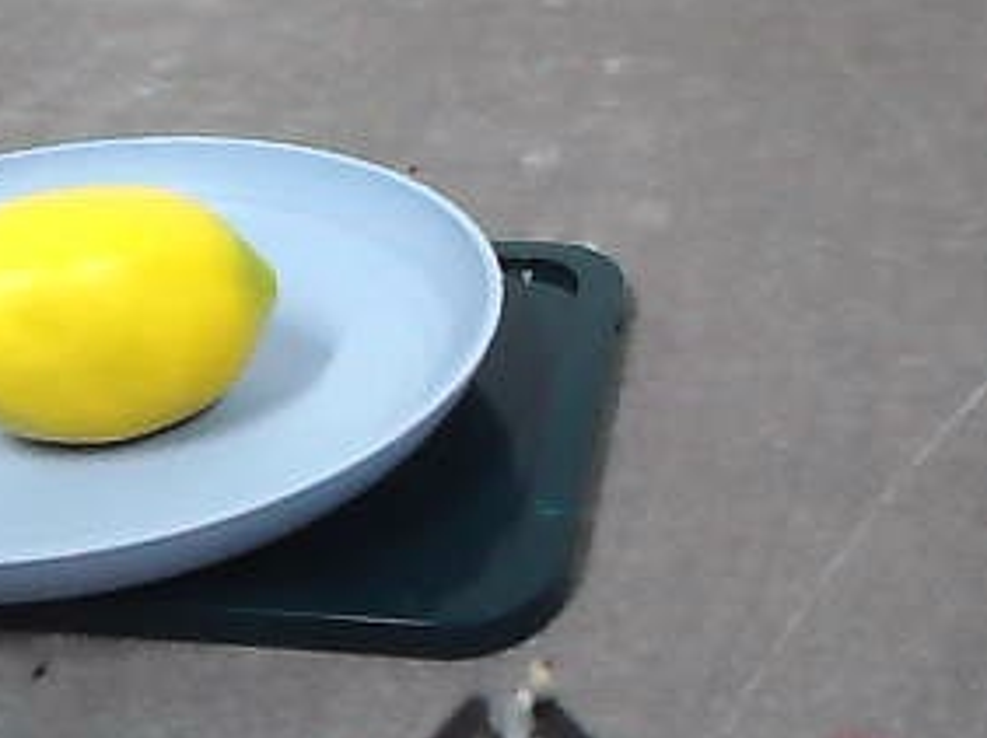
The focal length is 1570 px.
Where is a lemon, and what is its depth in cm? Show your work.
Position in the image: (78, 313)
Opposite edges: (85, 187), (85, 442)
Apparent size = 442 − 187 = 255 px
Physical size ≈ 5.7 cm
Distance = focal length × physical size ÷ apparent size = 1570 × 5.7 ÷ 255 = 35.1 cm
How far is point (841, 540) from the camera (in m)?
0.338
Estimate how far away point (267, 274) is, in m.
0.365
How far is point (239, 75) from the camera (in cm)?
57.0
